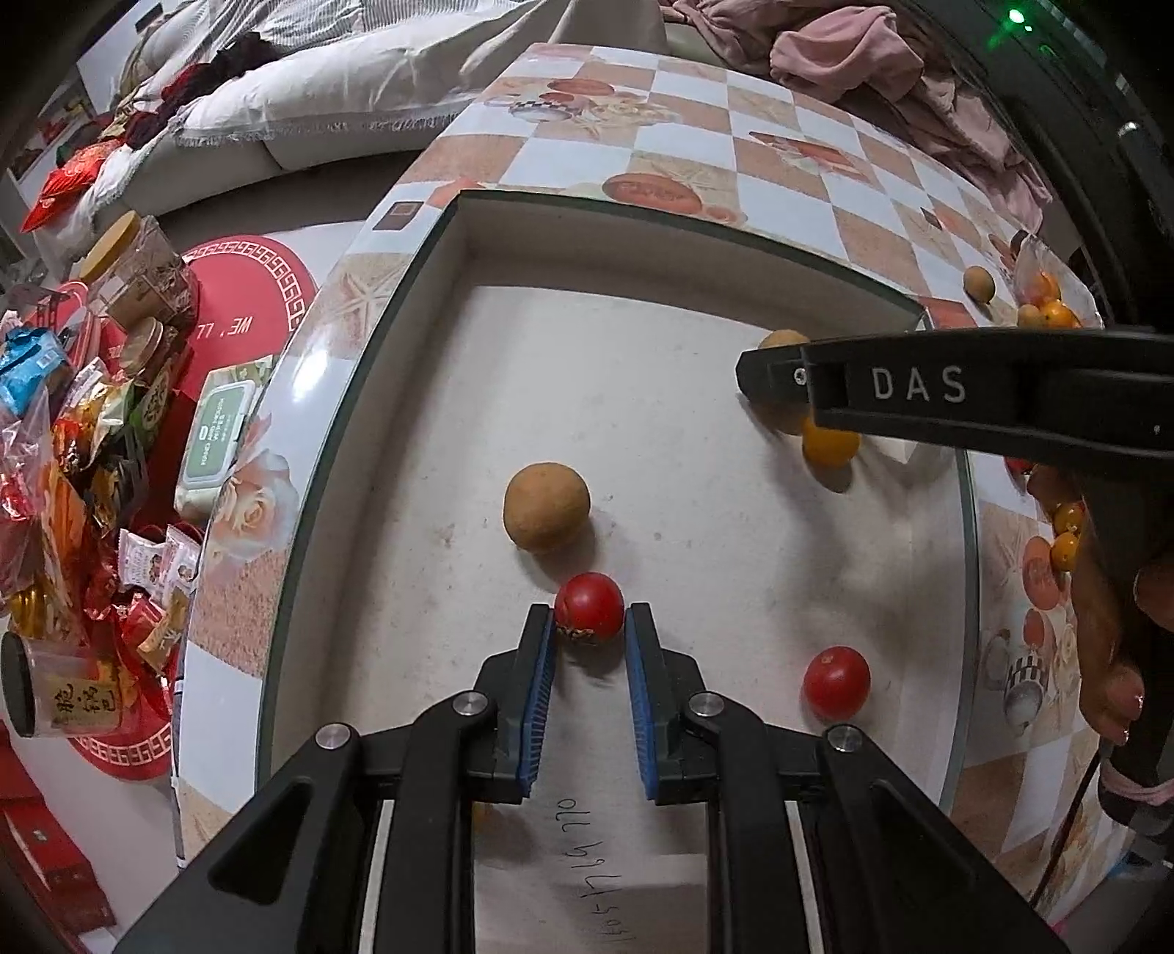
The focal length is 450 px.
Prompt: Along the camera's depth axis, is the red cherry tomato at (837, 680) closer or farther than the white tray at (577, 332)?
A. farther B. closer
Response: B

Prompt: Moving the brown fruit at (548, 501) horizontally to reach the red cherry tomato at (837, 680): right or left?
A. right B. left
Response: A

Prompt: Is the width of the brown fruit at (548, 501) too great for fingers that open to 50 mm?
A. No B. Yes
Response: A

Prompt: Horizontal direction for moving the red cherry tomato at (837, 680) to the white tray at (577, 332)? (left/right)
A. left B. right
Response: A

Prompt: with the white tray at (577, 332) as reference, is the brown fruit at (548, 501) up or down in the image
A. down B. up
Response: A

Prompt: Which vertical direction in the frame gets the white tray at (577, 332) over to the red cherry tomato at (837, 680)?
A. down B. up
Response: A

